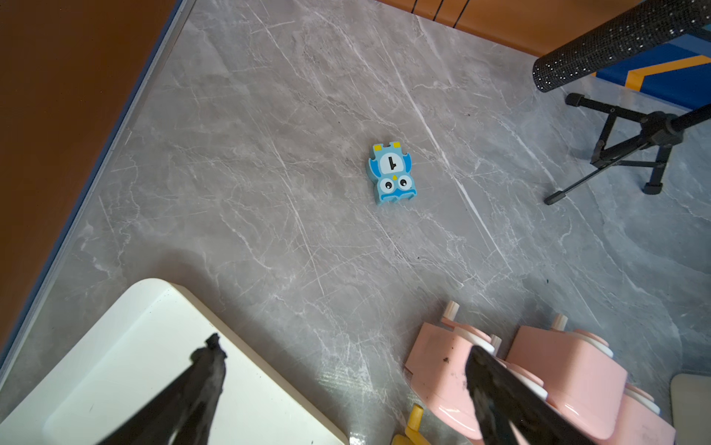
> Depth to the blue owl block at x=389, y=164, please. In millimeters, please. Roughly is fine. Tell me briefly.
305 mm from the camera.
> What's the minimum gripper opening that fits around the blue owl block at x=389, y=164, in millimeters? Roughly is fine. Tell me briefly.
54 mm or so.
